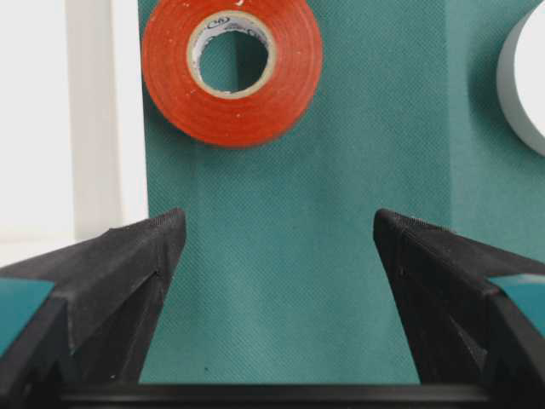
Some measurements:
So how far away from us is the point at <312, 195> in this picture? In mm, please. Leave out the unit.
238
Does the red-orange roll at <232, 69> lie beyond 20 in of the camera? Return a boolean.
false
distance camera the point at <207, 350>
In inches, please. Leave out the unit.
9.3
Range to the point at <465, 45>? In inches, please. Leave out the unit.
9.4
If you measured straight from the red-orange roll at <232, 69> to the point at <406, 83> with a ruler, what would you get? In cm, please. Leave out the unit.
7.7
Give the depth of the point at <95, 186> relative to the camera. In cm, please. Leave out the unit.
23.7
